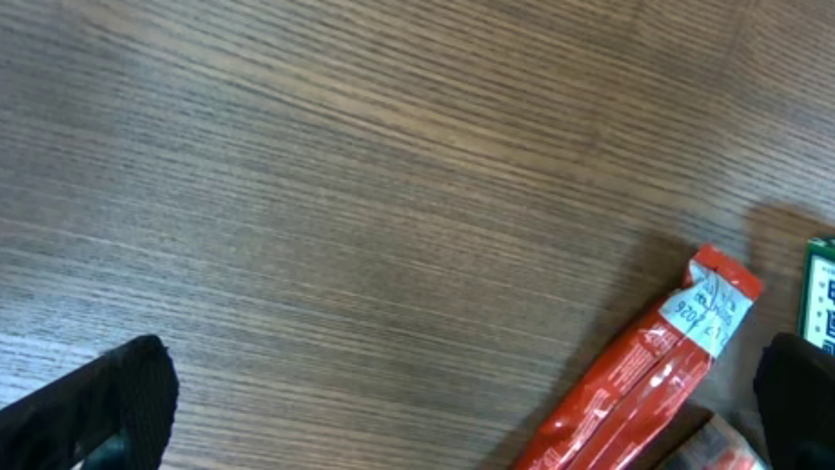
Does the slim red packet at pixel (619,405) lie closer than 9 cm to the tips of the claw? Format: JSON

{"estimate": false}

